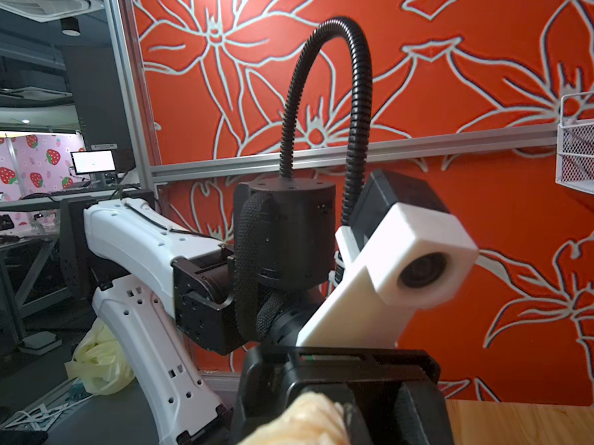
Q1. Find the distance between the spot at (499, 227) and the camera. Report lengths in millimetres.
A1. About 545 millimeters.

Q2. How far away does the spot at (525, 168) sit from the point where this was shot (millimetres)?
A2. Looks like 516 millimeters.

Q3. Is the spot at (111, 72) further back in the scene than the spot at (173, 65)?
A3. yes

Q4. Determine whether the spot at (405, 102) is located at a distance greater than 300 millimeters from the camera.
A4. yes

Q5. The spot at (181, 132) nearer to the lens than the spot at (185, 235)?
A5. no

